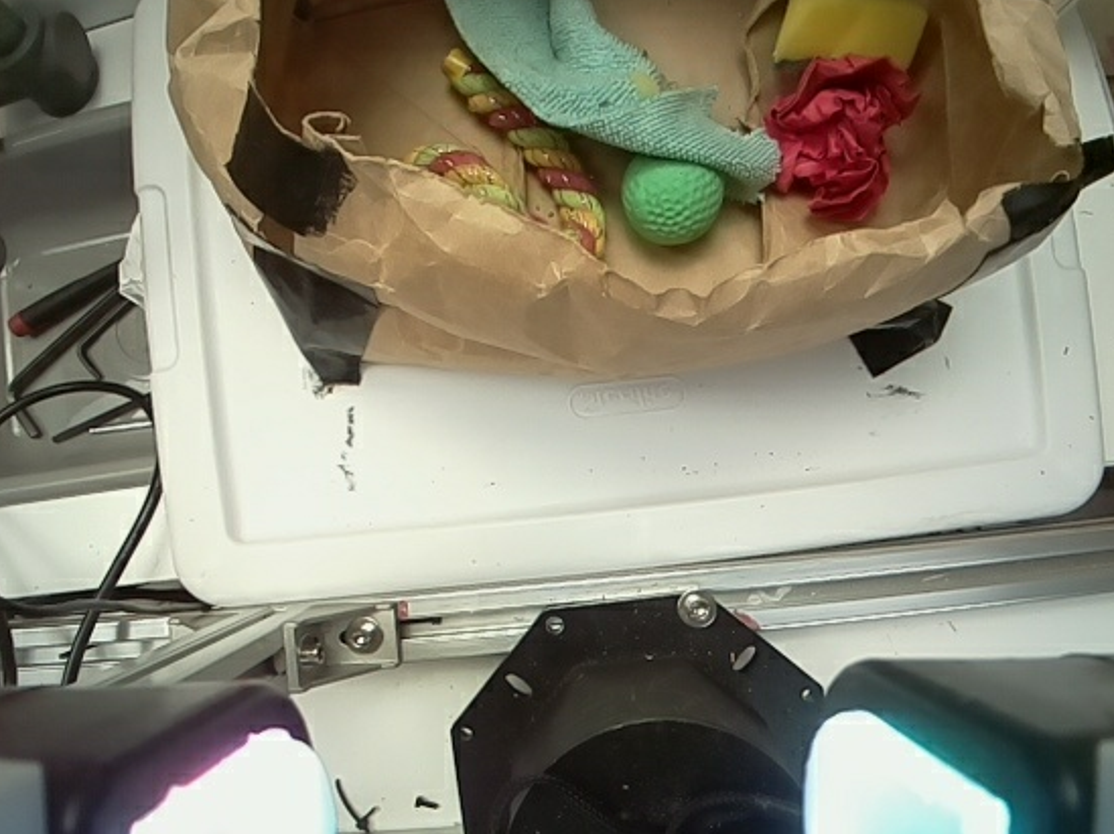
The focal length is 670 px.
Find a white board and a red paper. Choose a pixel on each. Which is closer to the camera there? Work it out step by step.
White board: at (636, 469), depth ~ 29.9 cm
Red paper: at (834, 130), depth ~ 24.8 cm
Compare the depths: 24.8 < 29.9
Closer to the camera: red paper
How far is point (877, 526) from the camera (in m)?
0.29
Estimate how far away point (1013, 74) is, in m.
0.17
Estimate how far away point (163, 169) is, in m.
0.31
